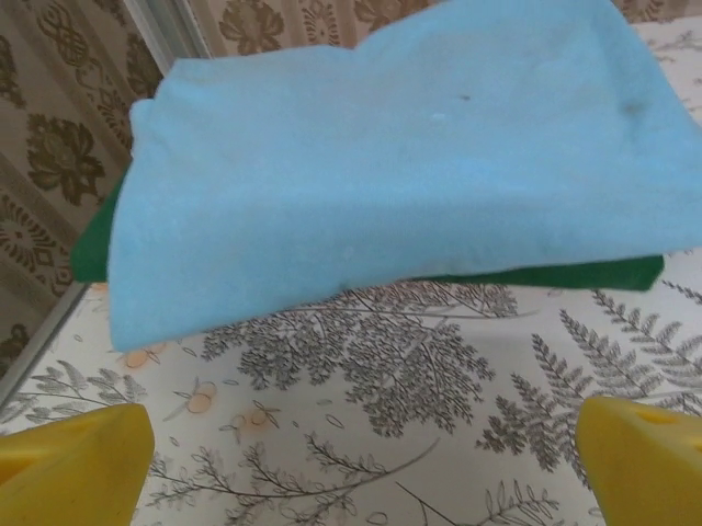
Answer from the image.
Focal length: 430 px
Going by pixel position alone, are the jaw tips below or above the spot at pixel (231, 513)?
above

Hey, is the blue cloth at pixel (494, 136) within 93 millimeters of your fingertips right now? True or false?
false

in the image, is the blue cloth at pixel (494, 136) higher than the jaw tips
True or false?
true

